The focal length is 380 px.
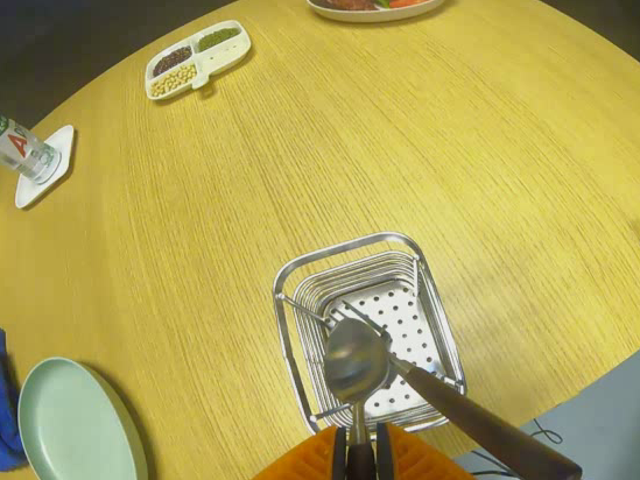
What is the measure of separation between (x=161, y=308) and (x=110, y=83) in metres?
0.56

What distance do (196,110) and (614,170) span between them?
0.46m

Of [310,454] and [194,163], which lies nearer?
[310,454]

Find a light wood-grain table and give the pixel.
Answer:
[492, 152]

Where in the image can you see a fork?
(475, 420)

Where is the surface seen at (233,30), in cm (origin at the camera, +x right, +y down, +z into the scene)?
(-14.2, -37.5, 49.9)

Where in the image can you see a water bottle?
(8, 142)

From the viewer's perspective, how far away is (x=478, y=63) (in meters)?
0.35

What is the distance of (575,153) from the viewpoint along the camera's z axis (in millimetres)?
268

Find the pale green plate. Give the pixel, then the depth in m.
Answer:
[82, 440], 0.270 m

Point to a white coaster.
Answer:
(64, 145)

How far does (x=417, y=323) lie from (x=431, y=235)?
0.247 ft

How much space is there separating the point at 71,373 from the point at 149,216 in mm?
201

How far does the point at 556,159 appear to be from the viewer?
0.886ft

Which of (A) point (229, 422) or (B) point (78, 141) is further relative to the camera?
(B) point (78, 141)

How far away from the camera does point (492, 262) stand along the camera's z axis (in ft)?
0.81

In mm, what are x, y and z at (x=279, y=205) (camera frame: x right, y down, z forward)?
(-35, -34, 325)

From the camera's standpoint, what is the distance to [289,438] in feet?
0.76

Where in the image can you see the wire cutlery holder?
(407,319)

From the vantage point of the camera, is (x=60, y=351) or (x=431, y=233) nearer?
(x=431, y=233)

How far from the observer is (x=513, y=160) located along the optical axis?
0.923ft

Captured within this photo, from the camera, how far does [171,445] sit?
9.88 inches

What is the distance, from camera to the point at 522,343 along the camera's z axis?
0.21 meters
